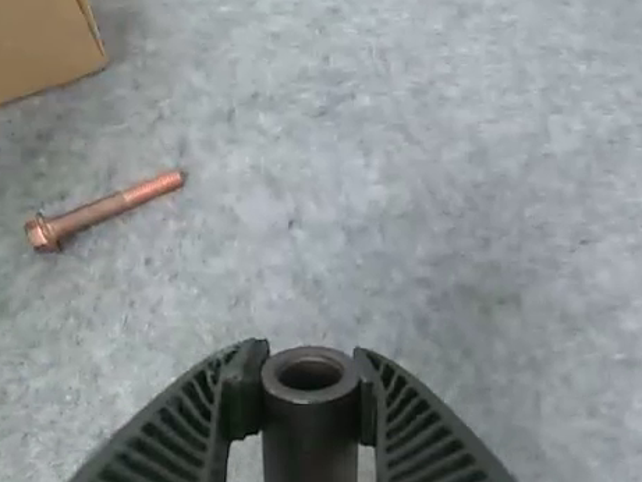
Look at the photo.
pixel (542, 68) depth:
355 mm.
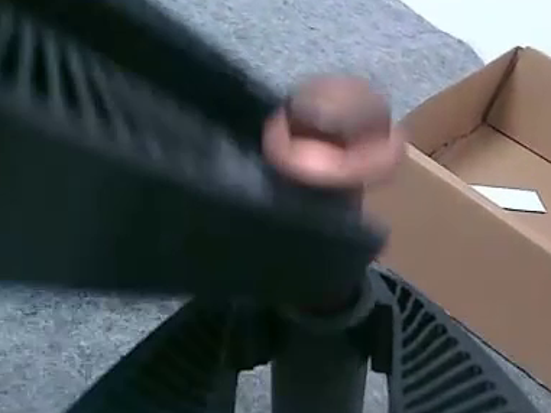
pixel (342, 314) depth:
117 mm.
